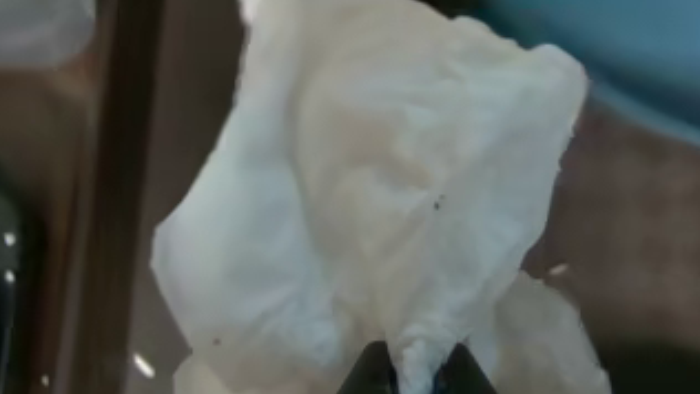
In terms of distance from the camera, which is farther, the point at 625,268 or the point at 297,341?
the point at 625,268

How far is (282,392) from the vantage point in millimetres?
105

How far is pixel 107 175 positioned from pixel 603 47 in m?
0.15

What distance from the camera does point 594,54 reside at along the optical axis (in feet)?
0.73

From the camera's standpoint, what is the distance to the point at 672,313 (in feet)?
0.72

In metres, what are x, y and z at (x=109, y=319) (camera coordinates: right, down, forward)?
(-0.063, 0.032, 0.199)

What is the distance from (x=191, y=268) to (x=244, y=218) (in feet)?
0.03

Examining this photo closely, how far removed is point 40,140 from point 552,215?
14.8cm

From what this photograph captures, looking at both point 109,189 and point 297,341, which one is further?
point 109,189

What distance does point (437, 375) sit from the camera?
8.7cm

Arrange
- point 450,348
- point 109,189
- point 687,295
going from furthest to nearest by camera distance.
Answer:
point 687,295
point 109,189
point 450,348

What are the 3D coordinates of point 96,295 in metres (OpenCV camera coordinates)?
(-0.065, 0.025, 0.196)

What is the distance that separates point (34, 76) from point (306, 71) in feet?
0.41

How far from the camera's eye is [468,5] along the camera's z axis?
0.22 m

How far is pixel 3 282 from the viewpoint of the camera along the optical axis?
19.6 cm

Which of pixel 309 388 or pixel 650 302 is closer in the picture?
pixel 309 388

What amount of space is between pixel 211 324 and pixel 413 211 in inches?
1.26

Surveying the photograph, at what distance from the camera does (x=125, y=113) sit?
0.666ft

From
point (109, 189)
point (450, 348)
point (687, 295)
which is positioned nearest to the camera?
point (450, 348)

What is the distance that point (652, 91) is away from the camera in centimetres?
22.0

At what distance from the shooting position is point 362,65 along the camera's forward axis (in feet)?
0.35

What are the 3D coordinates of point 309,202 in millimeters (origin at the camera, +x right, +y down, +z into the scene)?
(-6, 1, 107)

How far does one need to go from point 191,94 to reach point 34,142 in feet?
0.14
